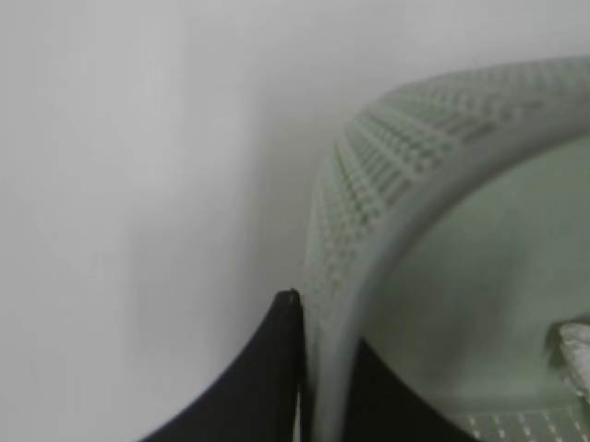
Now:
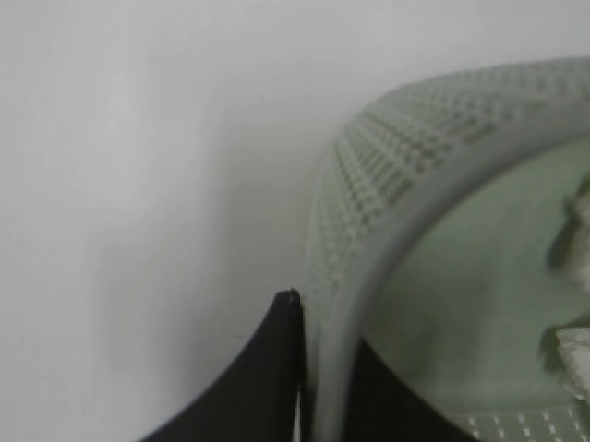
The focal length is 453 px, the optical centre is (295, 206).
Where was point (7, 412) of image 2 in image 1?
[162, 365]
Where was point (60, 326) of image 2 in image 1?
[220, 292]
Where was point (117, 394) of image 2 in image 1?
hidden
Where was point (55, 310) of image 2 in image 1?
[218, 277]
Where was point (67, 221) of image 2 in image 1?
[241, 197]
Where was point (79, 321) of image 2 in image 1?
[237, 289]
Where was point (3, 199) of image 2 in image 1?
[189, 171]
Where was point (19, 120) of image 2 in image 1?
[214, 98]
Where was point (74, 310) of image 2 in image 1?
[234, 279]
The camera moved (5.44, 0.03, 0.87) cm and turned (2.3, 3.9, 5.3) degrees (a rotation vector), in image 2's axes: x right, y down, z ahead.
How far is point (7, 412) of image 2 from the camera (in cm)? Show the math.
Match in image 1: (162, 365)
Lens distortion: small
Corrected for the turn = (162, 365) rotated by (-2.3, -3.9, -5.3) degrees = (142, 403)
Parallax in x = 142 - 7 = 135 px
Pixels from centre = 142 - 295 = -153 px
Depth = (focal length · move right - pixels from centre · move ahead) / parallax = (453 · 5.44 - (-153) · 0.87) / 135 = (2464.32 - (-133.11)) / 135 = 2597.43 / 135 = 19.2 cm
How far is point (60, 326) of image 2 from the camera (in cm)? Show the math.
Match in image 1: (220, 292)
Lens distortion: small
Corrected for the turn = (220, 292) rotated by (-2.3, -3.9, -5.3) degrees = (196, 320)
Parallax in x = 196 - 60 = 136 px
Pixels from centre = 196 - 295 = -99 px
Depth = (focal length · move right - pixels from centre · move ahead) / parallax = (453 · 5.44 - (-99) · 0.87) / 136 = (2464.32 - (-86.13)) / 136 = 2550.45 / 136 = 18.8 cm
